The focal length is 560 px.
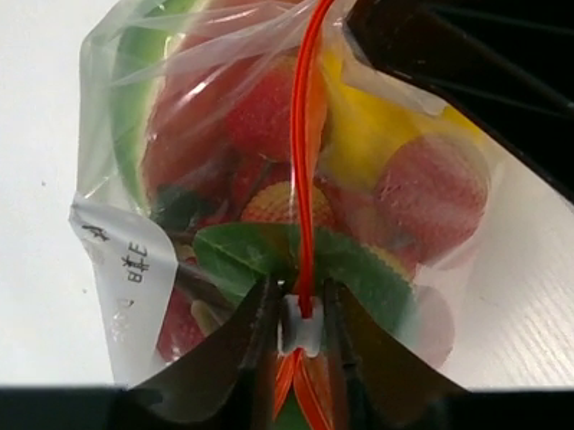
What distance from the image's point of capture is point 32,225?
0.465 meters

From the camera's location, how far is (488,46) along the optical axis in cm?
9.5

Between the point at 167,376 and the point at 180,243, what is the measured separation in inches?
2.73

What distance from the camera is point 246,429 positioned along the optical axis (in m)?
0.083

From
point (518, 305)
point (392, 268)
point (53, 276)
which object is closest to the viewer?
point (392, 268)

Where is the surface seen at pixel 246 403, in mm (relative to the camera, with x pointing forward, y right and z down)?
(83, -6, 28)

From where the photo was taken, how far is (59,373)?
0.471 m

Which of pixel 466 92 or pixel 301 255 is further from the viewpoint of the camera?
pixel 301 255

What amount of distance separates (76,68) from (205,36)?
27.8 centimetres

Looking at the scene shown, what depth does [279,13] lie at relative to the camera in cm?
16.8

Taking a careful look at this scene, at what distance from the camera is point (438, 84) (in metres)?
0.118

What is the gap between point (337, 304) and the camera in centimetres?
12.3

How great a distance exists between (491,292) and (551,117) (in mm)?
184

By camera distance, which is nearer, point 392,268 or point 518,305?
point 392,268

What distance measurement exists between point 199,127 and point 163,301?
5.0cm

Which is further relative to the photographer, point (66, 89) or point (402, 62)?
point (66, 89)

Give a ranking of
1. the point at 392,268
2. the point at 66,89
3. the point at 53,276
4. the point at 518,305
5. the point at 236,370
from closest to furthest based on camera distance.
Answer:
the point at 236,370 → the point at 392,268 → the point at 518,305 → the point at 66,89 → the point at 53,276

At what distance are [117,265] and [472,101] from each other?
99 mm

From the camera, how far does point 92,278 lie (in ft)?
1.420

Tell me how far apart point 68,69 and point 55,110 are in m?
0.034

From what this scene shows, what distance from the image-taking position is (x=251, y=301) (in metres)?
0.125

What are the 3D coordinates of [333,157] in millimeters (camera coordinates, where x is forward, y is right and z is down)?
(167, 14, -17)

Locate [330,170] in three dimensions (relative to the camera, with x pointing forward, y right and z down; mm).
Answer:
(166, 13, -13)
